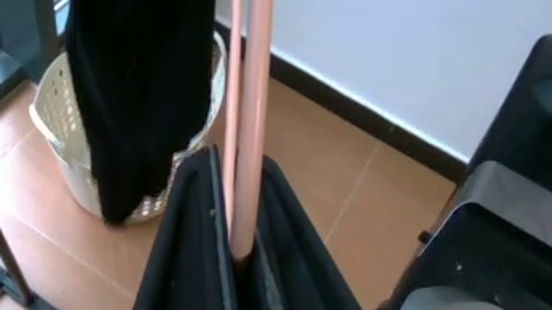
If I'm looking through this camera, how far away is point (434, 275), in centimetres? About 44.0 centimetres.
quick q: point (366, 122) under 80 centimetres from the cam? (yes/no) No.
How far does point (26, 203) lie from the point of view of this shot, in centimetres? About 116.2 centimetres.
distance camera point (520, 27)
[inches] About 46.6 inches.
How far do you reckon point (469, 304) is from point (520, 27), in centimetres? About 92.3 centimetres.
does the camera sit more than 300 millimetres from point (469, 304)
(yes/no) Yes.
